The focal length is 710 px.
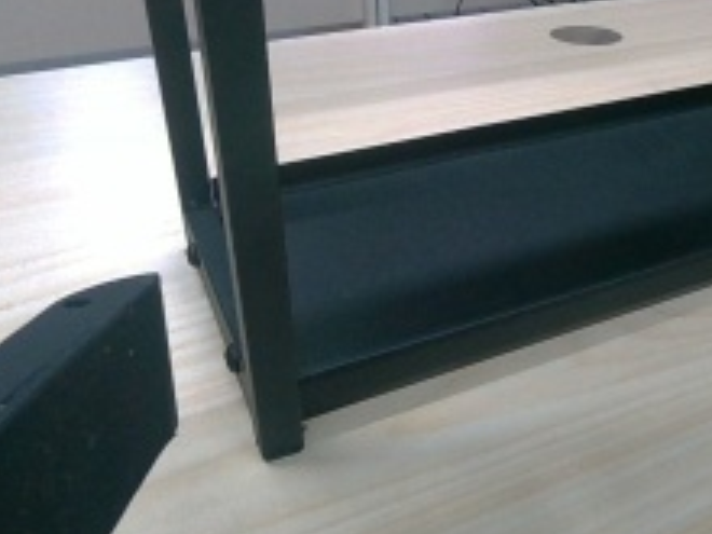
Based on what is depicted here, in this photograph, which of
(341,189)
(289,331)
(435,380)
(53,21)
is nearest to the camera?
(289,331)

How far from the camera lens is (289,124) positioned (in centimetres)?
26.8

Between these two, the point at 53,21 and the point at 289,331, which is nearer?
the point at 289,331

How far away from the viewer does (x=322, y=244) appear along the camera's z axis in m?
0.17

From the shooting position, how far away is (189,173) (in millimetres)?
173

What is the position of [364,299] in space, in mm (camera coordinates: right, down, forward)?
(2, 7, 155)

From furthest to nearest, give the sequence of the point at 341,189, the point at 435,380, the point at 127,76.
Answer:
the point at 127,76
the point at 341,189
the point at 435,380

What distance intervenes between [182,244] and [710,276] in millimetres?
139

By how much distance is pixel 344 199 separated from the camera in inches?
7.60

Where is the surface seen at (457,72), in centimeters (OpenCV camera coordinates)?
(4.6, -8.8, 31.3)

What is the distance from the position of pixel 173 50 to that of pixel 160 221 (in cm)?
6.9

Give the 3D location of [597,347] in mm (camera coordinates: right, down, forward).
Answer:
(52, 18, 148)

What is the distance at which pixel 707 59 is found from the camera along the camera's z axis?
32.0cm

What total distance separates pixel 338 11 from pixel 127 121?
116.2 cm

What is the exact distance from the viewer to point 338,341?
0.14 metres

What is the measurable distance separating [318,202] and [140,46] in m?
1.22

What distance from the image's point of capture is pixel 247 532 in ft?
0.39

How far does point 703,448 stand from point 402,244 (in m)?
0.08

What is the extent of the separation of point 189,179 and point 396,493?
3.64 inches

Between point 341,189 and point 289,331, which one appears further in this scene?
point 341,189

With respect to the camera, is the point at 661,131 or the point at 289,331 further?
the point at 661,131

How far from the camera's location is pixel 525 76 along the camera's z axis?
30.7 centimetres

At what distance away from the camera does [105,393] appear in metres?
0.06
